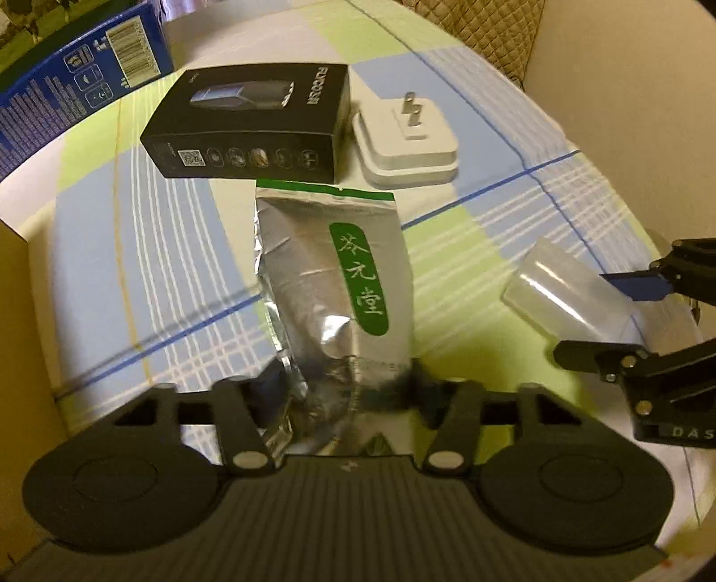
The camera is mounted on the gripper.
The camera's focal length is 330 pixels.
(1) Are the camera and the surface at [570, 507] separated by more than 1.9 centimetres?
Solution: Yes
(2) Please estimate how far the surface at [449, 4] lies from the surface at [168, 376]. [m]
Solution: 0.641 metres
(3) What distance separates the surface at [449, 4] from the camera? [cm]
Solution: 40.3 centimetres
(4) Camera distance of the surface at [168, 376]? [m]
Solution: 0.158 metres
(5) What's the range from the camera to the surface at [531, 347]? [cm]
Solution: 17.1 centimetres
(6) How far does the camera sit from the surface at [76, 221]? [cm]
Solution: 19.0 centimetres
